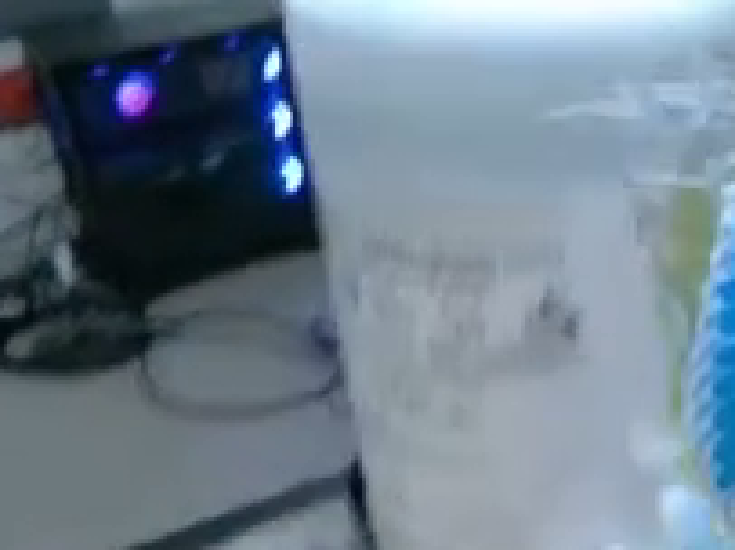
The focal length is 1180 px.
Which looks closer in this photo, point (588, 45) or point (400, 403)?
point (588, 45)

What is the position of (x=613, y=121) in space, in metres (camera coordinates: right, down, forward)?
(0.046, -0.029, 0.219)

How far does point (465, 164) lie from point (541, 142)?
1.5cm

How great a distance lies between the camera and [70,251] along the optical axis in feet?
8.113

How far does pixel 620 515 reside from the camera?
26.2 centimetres

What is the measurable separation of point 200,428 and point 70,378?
323 mm

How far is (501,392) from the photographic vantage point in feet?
0.813

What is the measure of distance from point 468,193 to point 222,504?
164.8 centimetres

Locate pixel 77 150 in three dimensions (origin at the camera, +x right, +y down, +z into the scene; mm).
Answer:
(-499, -216, 2346)

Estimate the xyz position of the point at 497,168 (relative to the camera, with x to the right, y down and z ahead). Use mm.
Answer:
(25, -20, 225)

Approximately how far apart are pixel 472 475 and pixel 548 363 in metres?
0.036

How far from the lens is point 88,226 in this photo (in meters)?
2.400

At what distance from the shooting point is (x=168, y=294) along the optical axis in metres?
2.449

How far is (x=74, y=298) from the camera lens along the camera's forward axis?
2402 mm

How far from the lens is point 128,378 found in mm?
2198

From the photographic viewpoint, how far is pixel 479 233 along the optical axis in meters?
0.232

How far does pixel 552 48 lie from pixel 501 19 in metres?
0.010

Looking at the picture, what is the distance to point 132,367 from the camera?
222.3cm

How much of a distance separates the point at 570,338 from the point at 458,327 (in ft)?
0.075
